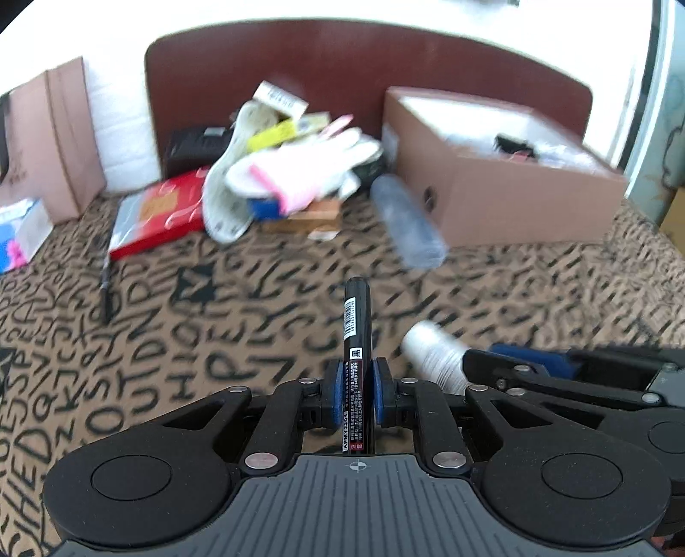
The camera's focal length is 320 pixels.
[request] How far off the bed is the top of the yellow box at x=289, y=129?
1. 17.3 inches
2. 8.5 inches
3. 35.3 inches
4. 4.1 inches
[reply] 4. 4.1 inches
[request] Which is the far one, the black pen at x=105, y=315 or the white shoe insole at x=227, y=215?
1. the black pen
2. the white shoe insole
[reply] 2. the white shoe insole
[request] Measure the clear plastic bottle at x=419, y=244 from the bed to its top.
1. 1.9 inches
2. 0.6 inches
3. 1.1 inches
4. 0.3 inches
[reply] 3. 1.1 inches
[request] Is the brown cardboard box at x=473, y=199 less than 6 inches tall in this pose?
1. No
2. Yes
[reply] 2. Yes
